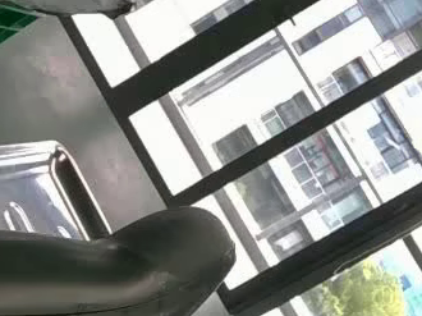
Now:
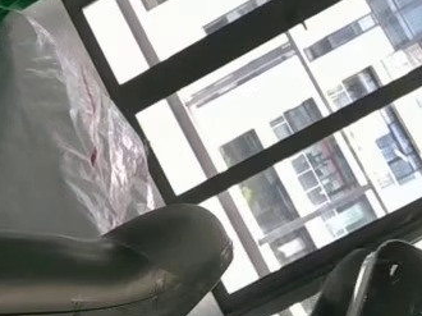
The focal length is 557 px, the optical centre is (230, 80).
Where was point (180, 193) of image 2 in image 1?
[177, 193]
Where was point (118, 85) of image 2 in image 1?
[110, 88]
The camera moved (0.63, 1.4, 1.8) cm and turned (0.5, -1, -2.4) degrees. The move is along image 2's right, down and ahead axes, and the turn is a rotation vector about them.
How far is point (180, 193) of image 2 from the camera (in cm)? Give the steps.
Match in image 1: (177, 193)
Lens distortion: small
With the camera's turn undone = (177, 193) rotated by (-0.5, 1, 2.4) degrees = (182, 196)
Shift in y = 196 - 193 = 3 px, too small to triangulate
Depth ≈ 314.4 cm
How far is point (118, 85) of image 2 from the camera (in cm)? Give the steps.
Match in image 1: (110, 88)
Lens distortion: small
With the camera's turn undone = (110, 88) rotated by (-0.5, 1, 2.4) degrees = (120, 88)
Shift in y = 88 - 85 = 3 px, too small to triangulate
Depth ≈ 323.1 cm
